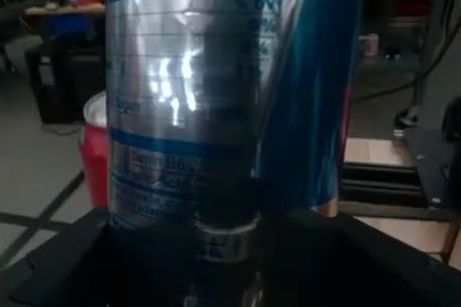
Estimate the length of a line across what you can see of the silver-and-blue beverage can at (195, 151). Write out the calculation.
True size ≈ 4.0 cm
Edge pixels: (109, 151), (326, 151)
Apparent size = 326 - 109 = 217 px
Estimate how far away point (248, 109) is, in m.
0.07
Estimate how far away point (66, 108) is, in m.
2.92
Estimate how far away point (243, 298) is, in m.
0.07
